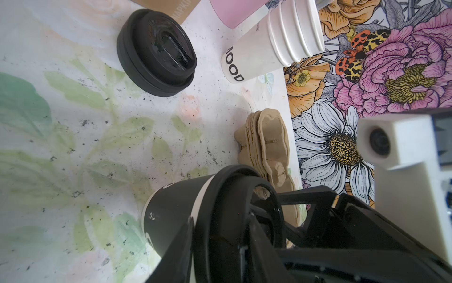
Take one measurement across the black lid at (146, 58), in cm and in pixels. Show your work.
Actual span ≈ 8.5 cm
Opposite edges: (127, 74), (183, 31)
Apparent span = √((183 − 127)² + (74 − 31)²) = 71 px
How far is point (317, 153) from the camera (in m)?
0.595
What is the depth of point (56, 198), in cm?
12.3
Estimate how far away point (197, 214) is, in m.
0.091
